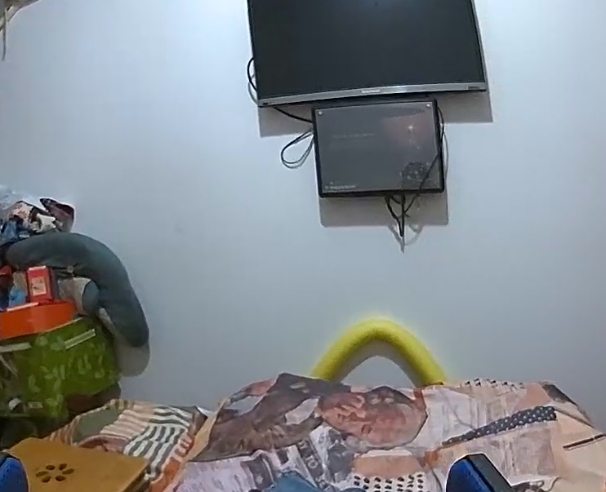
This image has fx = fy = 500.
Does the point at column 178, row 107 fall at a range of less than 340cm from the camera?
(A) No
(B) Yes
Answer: (B)
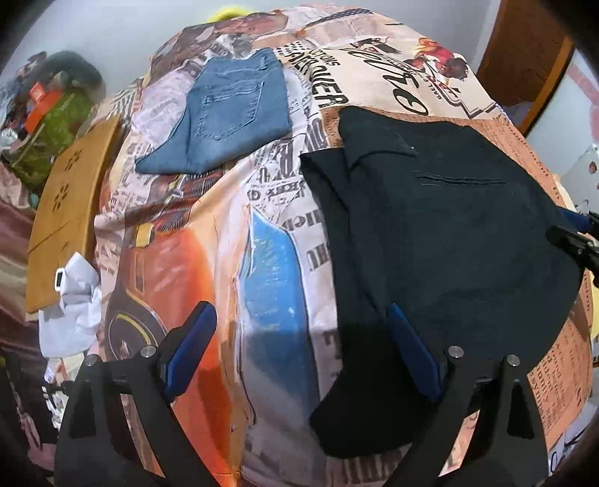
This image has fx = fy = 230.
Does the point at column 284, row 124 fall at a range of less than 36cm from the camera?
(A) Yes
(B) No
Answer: (A)
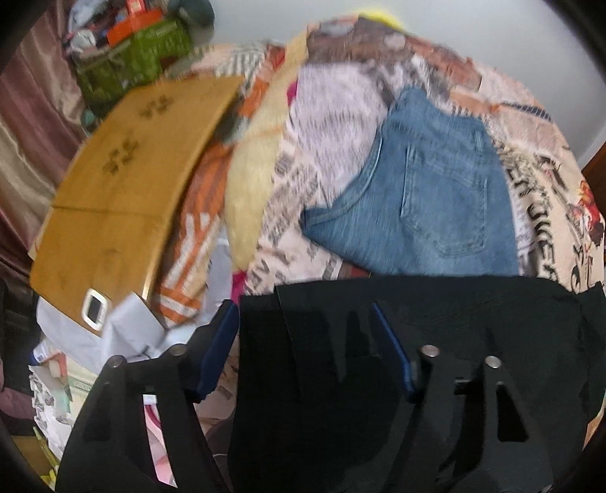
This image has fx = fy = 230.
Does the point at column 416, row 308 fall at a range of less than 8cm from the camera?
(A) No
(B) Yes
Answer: (A)
